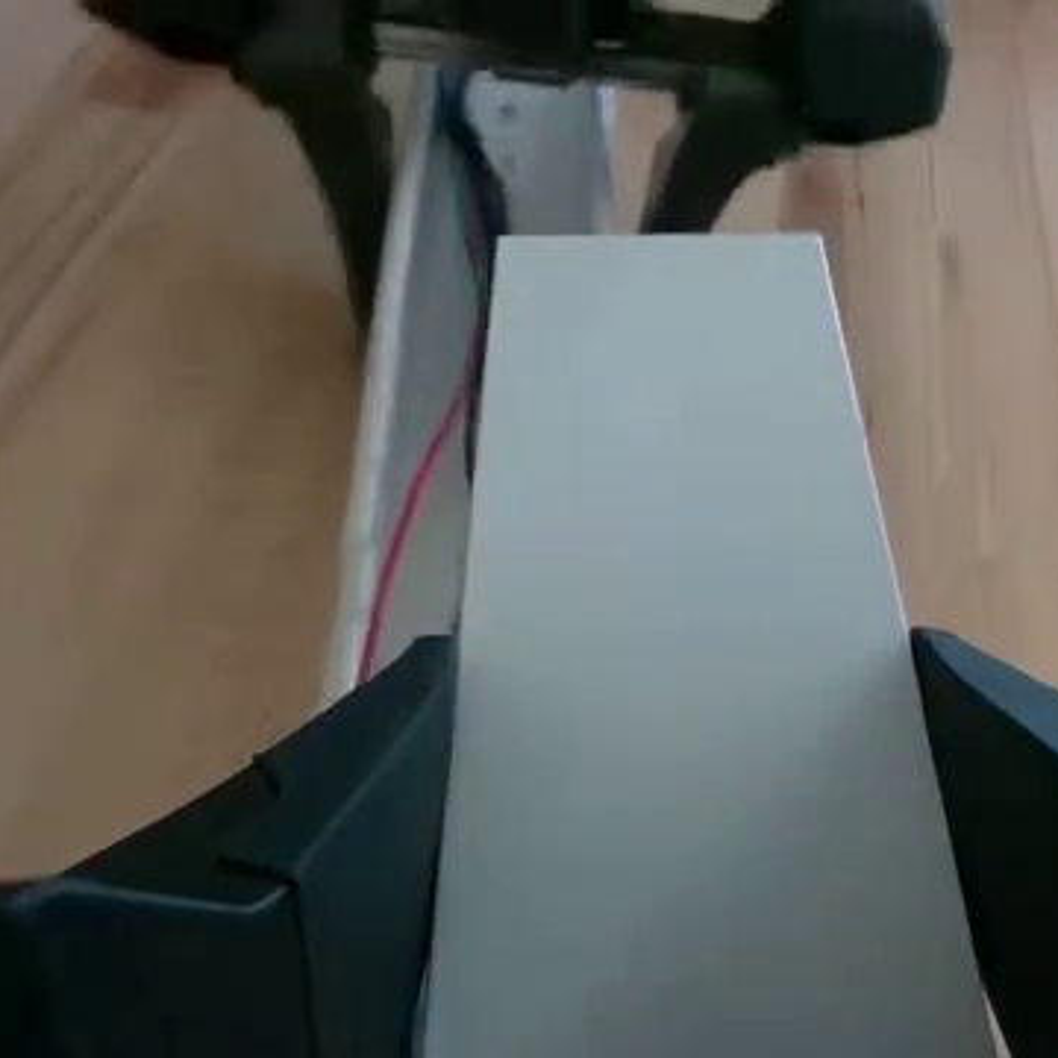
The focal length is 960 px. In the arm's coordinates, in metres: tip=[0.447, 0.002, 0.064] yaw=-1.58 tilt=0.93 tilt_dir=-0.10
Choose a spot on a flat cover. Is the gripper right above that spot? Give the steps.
Flat cover: pixel (674, 615)
Spot straight below the gripper: (720, 694)
Offset right in the image ≈ -0.007 m
Offset up in the image ≈ 0.004 m
Image right, in the arm's axes = (cos(yaw), sin(yaw)) = (cos(-1.58), sin(-1.58)) = (-0.009, -1.000)
Image up, in the arm's axes = (-sin(yaw), cos(yaw)) = (1.000, -0.009)
Move = offset right × image right + offset up × image up = -0.007 × (-0.009, -1.000) + 0.004 × (1.000, -0.009) = (0.004, 0.007) m
Goal = tip + move = (0.447, 0.002) + (0.004, 0.007) = (0.451, 0.009) m
Length of the move = √(0.004² + 0.007²) = 0.008 m
Lined up (within 0.02 m)? 0.008 < 0.02, so yes
